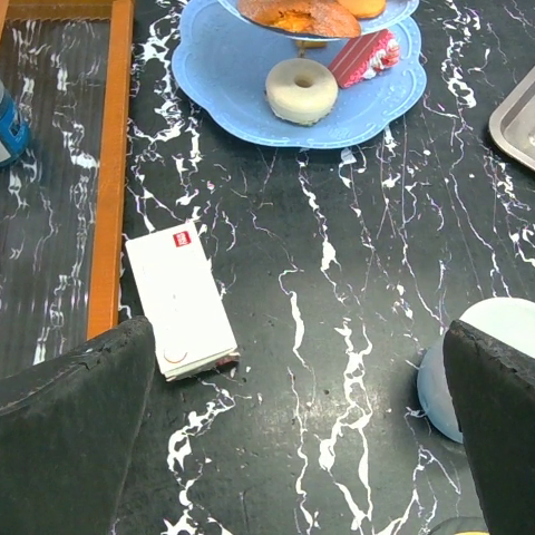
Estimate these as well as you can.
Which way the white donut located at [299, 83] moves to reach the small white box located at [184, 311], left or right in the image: left.
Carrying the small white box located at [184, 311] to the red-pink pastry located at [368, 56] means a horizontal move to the right in the frame.
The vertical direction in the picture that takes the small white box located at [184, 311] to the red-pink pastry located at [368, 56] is up.
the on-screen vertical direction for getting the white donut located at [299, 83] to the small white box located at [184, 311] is down
